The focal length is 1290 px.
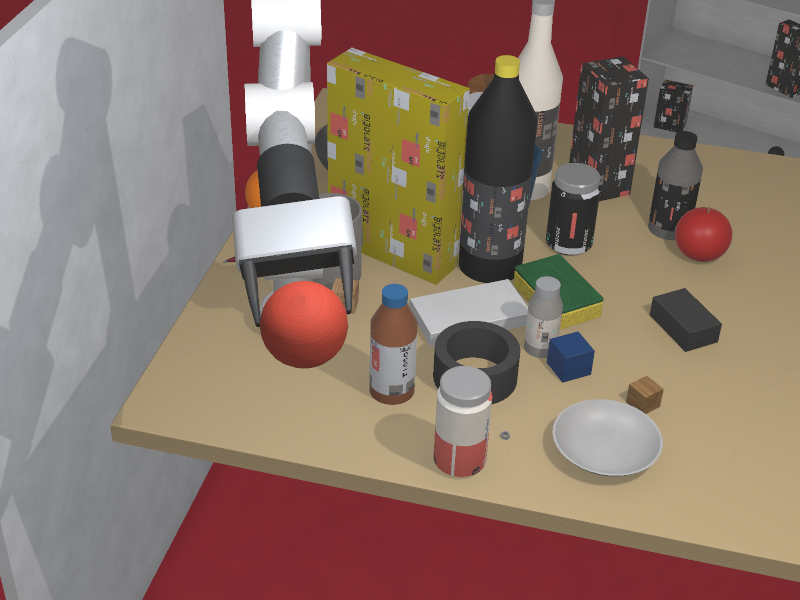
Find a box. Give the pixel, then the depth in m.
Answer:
(609, 122), 1.832 m

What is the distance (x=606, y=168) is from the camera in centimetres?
188.2

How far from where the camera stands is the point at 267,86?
135.1 centimetres

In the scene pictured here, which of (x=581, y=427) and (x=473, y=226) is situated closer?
(x=581, y=427)

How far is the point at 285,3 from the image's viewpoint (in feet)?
4.398

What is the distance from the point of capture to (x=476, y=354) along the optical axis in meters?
1.622

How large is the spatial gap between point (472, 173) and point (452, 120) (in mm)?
90

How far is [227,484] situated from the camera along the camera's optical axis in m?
2.469

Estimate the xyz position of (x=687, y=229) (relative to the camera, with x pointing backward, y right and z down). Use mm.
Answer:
(-1766, 393, -96)

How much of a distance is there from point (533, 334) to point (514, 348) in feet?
0.178

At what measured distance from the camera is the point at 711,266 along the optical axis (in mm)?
1794

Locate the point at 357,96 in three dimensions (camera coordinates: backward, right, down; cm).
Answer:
(-165.1, -5.4, -26.0)

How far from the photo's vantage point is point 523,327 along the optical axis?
5.498 feet

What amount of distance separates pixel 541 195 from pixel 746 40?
1.786m

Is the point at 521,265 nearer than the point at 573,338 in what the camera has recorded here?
No

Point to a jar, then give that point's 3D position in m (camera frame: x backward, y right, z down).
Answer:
(573, 209), at (-1.751, 0.235, -0.123)

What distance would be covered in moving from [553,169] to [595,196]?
0.243 metres

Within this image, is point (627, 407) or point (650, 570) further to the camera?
point (650, 570)

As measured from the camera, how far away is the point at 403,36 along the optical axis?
3987mm
